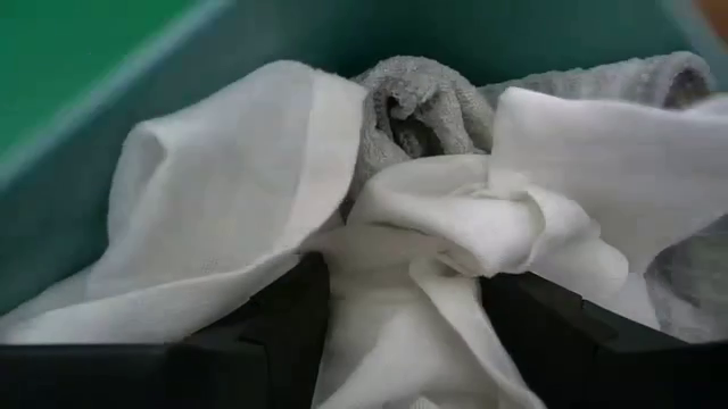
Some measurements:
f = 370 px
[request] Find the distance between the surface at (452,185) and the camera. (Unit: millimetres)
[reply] ~91 mm.
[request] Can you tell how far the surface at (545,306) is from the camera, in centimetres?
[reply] ~7.1 cm.
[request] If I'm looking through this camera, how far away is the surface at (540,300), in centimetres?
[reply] ~7.3 cm.
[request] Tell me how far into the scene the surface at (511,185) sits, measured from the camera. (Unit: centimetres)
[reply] ~9.0 cm.
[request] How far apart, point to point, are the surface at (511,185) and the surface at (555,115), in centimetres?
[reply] ~1.9 cm.
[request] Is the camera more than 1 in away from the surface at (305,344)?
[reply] Yes.
